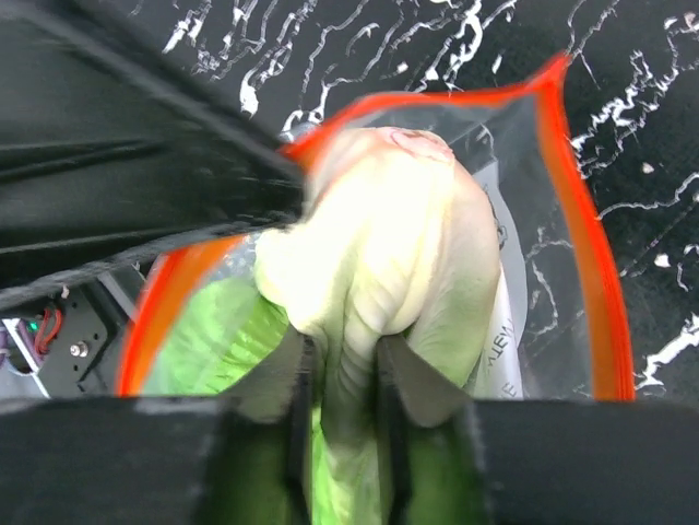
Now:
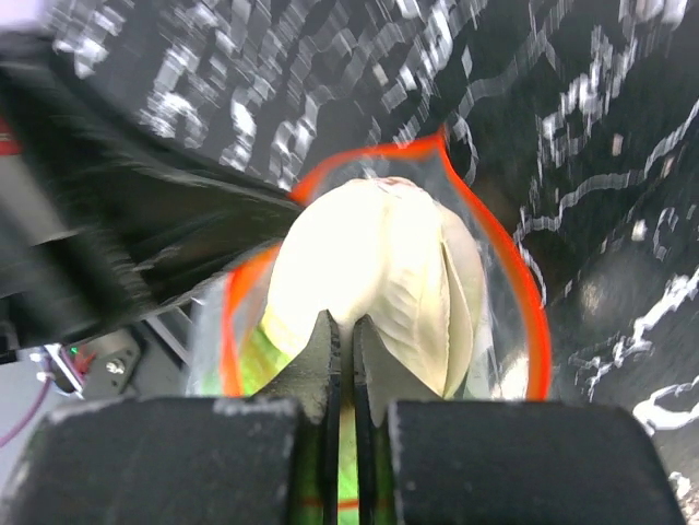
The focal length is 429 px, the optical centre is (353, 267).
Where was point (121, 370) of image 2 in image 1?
[85, 354]
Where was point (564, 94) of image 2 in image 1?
[597, 110]
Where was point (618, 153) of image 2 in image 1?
[648, 179]
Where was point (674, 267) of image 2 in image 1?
[696, 304]
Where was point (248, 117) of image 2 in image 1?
[254, 98]
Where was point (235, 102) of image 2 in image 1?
[242, 80]
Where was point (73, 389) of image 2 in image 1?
[29, 370]
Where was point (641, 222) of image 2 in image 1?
[666, 253]
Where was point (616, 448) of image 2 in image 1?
on the gripper
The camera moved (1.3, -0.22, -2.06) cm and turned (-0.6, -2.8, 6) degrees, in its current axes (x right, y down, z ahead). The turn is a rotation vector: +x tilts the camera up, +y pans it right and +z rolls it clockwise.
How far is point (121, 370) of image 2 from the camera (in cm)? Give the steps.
Same point in image 1: (85, 354)
Lens distortion: small
Corrected for the turn = (85, 354) rotated by (0.6, 2.8, -6) degrees = (124, 373)
Shift in x = 124 - 121 = 3 px, too small to triangulate
Estimated depth ≈ 41.5 cm
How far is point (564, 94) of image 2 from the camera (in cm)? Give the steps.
Same point in image 1: (597, 110)
Lens distortion: small
Corrected for the turn = (597, 110) rotated by (0.6, 2.8, -6) degrees = (608, 74)
Shift in x = 608 - 564 = 44 px
Pixels from centre = 608 - 353 = 255 px
Depth = (focal length * move right - pixels from centre * move ahead) / shift = (429 * 1.3 - 255 * (-2.06)) / 44 = (557.7 - (-525.3)) / 44 = 1083 / 44 = 24.6 cm
